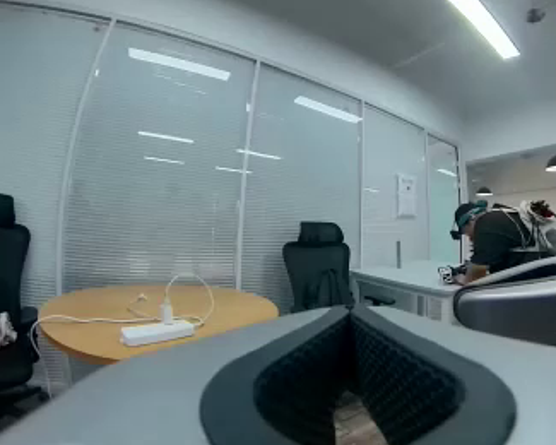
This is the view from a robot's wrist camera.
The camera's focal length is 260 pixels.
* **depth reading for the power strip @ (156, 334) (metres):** 0.78
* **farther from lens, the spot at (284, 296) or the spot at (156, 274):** spot at (284, 296)
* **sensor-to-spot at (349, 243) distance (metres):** 2.12
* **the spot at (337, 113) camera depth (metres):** 2.08
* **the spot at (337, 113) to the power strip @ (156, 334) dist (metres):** 2.03
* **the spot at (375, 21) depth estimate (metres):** 2.24
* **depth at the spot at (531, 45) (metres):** 1.63
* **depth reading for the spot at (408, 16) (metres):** 2.03
